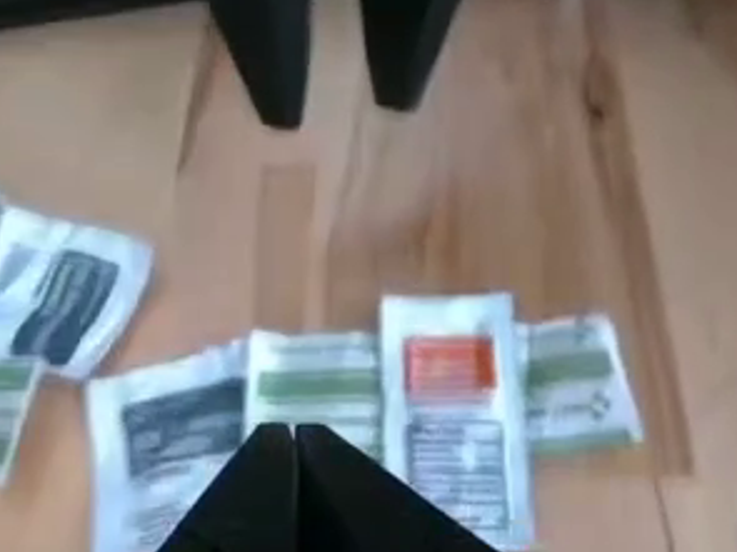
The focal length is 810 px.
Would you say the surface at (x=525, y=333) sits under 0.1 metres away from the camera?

no

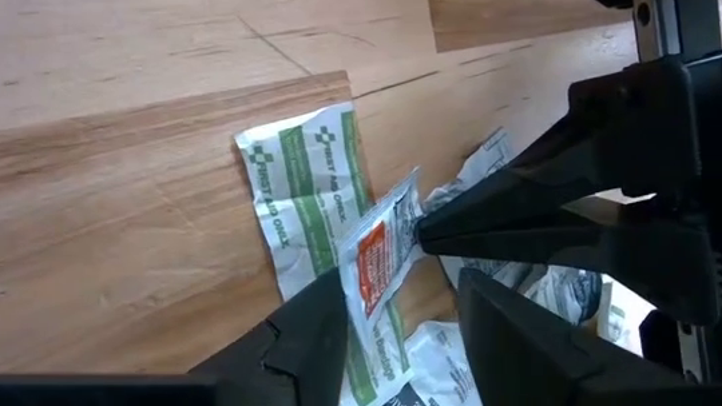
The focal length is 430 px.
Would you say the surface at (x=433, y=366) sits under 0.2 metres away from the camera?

yes

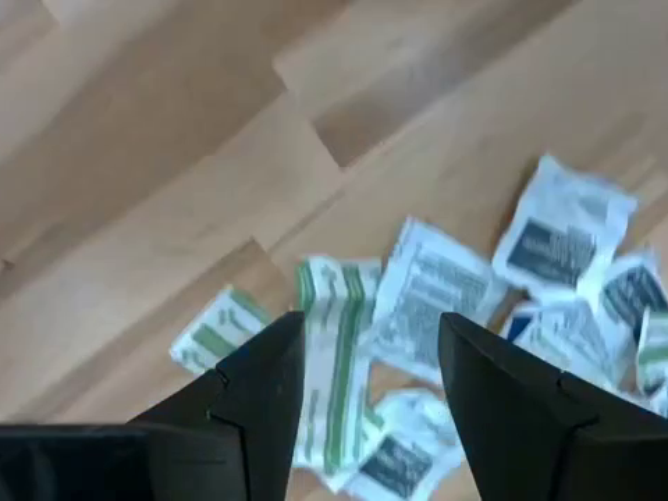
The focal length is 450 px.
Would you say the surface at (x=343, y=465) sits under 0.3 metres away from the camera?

yes

